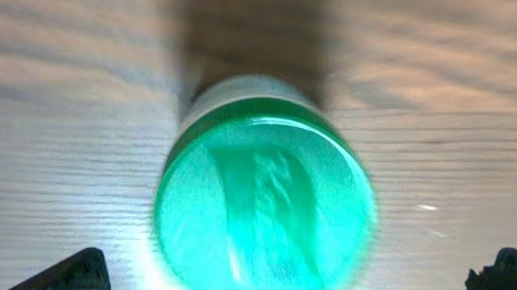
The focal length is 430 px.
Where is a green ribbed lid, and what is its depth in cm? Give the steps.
Position in the image: (267, 208)
Edge pixels: (156, 204), (373, 204)
Size in the image = 373 − 156 = 217 px
Physical size ≈ 6.3 cm
Depth = focal length × physical size / size in the image = 430 × 6.3 / 217 = 12.5 cm
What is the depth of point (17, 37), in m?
0.179
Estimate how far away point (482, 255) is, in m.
0.238
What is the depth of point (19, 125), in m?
0.188
